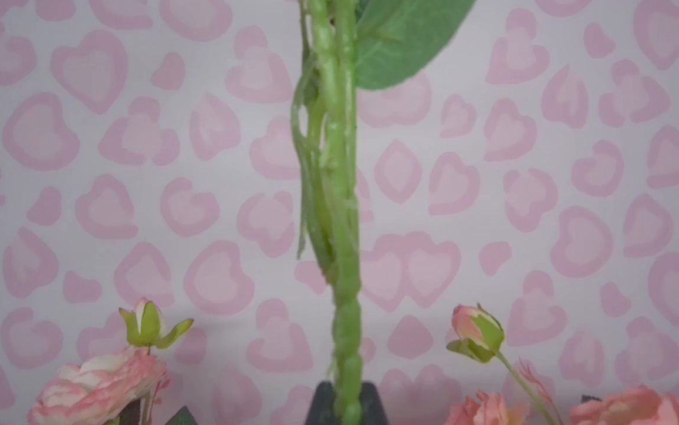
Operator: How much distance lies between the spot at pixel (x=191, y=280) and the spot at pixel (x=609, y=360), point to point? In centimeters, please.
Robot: ~45.8 cm
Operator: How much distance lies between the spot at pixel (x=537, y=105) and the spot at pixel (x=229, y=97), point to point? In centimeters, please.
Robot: ~32.6 cm
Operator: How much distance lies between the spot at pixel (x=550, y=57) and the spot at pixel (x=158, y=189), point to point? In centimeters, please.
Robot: ~43.1 cm
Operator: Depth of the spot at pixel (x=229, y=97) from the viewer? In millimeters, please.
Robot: ~399 mm
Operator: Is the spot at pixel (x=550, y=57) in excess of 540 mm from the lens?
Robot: No
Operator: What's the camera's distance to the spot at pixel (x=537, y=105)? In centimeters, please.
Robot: ~41.4 cm
